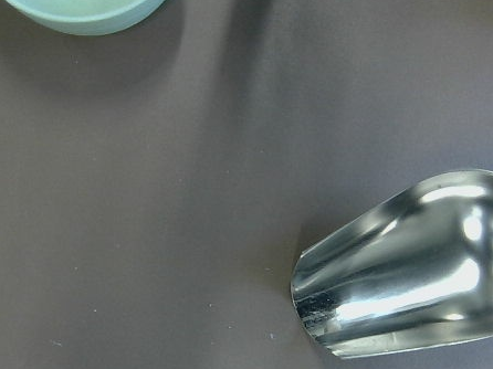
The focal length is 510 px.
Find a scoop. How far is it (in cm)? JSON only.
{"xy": [427, 265], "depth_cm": 30.3}
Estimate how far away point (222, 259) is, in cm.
33.2
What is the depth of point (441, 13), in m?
0.343
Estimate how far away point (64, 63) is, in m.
0.347
